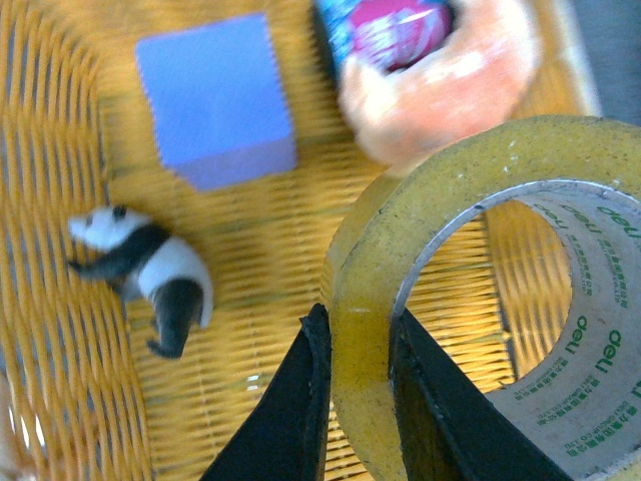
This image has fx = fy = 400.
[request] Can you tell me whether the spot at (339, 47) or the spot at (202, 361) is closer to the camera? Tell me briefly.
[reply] It's the spot at (339, 47).
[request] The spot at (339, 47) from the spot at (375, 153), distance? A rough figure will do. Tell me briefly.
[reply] About 2 inches apart.
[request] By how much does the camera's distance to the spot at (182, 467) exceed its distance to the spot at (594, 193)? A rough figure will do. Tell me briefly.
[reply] Close to 5 inches.
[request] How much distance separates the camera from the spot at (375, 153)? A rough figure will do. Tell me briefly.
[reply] About 8 inches from the camera.
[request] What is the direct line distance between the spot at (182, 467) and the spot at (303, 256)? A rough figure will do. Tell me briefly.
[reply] I'd say 5 inches.
